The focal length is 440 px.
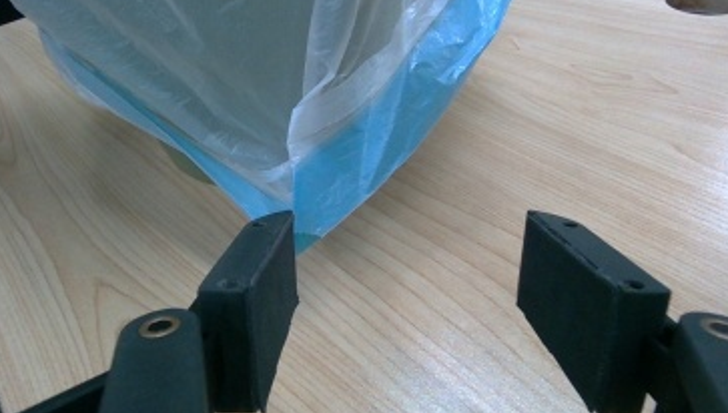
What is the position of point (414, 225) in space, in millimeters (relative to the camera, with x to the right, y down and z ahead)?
(22, 9, 193)

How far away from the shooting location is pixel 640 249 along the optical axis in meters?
0.17

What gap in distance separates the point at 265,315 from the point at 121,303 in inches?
5.37

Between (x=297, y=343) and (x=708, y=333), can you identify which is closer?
(x=708, y=333)

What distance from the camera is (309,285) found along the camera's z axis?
0.578 feet

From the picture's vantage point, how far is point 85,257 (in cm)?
20.4

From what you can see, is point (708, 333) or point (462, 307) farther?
point (462, 307)

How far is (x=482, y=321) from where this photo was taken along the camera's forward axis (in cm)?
15.5

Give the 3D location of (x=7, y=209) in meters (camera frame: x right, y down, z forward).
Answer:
(-0.194, 0.002, 0.238)

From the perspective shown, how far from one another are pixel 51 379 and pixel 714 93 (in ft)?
1.12

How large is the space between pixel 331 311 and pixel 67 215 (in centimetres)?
15.9

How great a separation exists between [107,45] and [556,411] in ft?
0.65

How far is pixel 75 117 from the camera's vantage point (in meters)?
0.30

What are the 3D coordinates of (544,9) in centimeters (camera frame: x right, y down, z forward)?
(14.0, -15.3, 33.7)

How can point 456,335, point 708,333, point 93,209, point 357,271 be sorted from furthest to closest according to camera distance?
point 93,209, point 357,271, point 456,335, point 708,333

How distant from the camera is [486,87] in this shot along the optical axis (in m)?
0.27

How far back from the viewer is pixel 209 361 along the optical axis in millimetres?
68

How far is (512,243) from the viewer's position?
0.588 feet

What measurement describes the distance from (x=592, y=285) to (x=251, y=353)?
58 millimetres

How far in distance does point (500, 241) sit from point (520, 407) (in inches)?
2.68

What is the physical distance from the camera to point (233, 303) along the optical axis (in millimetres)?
68

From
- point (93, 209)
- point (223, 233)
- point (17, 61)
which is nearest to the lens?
point (223, 233)

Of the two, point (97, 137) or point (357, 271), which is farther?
point (97, 137)
